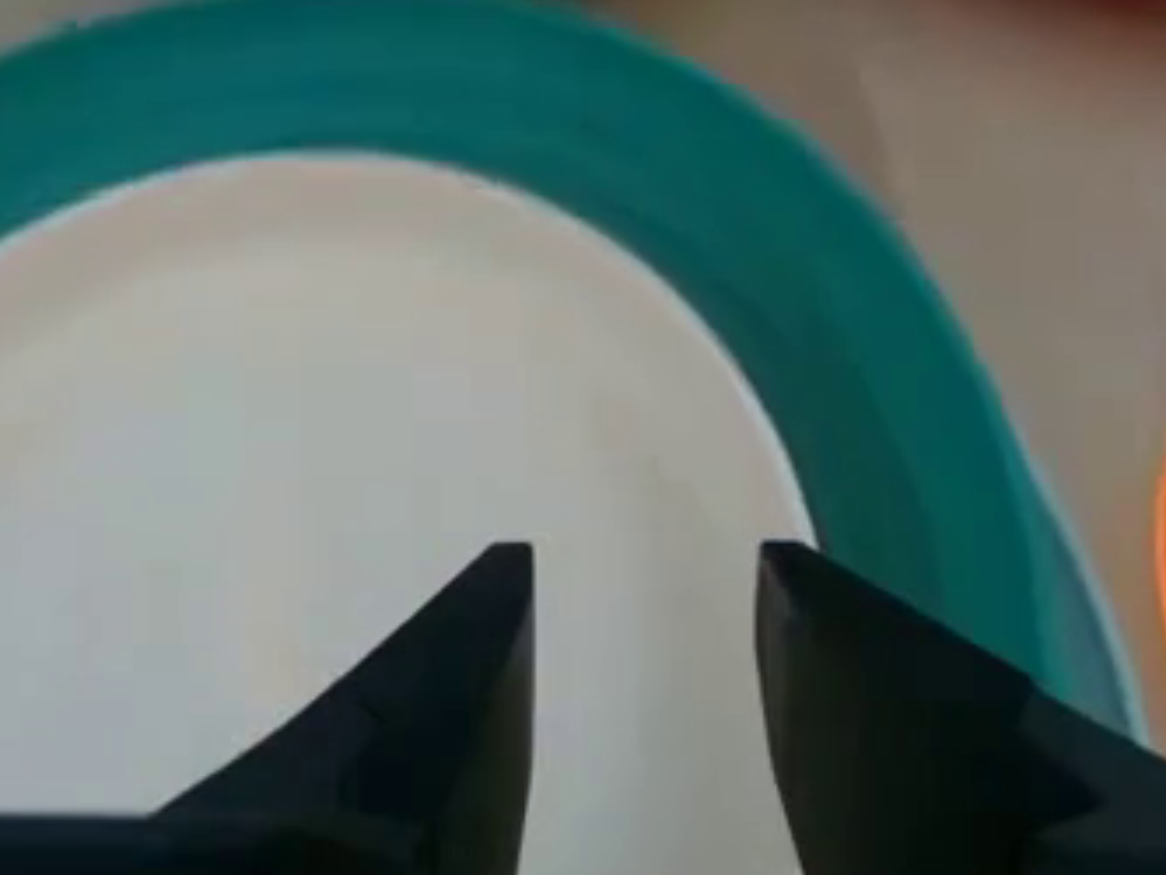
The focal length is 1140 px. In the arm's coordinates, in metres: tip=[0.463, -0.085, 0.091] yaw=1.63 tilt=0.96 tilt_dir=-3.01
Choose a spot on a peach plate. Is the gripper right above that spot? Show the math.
Peach plate: pixel (211, 519)
Where the gripper would land: (658, 813)
Offset right in the image ~ -0.083 m
Offset up in the image ~ 0.056 m
Image right, in the arm's axes = (cos(yaw), sin(yaw)) = (cos(1.63), sin(1.63)) = (-0.059, 0.998)
Image up, in the arm's axes = (-sin(yaw), cos(yaw)) = (-0.998, -0.059)
Move = offset right * image right + offset up * image up = -0.083 * (-0.059, 0.998) + 0.056 * (-0.998, -0.059) = (-0.051, -0.086) m
Goal = tip + move = (0.463, -0.085) + (-0.051, -0.086) = (0.412, -0.171) m
Length of the move = sqrt((-0.051)**2 + (-0.086)**2) = 0.100 m
Lined up (within 0.02 m)? 0.100 >= 0.02, so no
